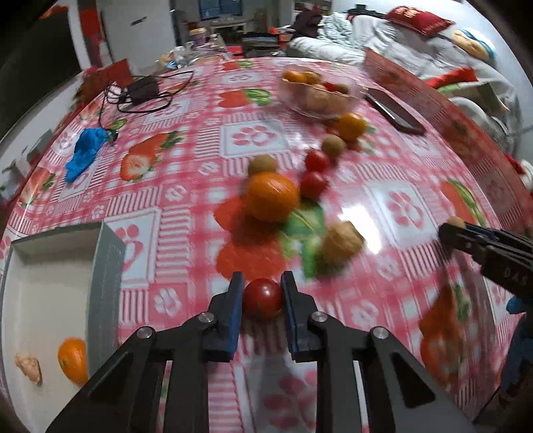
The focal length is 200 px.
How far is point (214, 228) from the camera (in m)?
0.15
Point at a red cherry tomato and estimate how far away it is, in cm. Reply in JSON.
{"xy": [263, 295], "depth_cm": 10.5}
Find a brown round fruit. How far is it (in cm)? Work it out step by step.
Pixel: (263, 163)
Endpoints: (248, 167), (277, 161)
Apparent size = √((277 - 248)² + (167 - 161)²) = 30 px
True size ≈ 2.4 cm
Distance = focal length × true size / apparent size = 200 × 2.4 / 30 = 16.0 cm
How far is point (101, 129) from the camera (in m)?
0.23
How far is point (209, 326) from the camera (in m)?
0.07
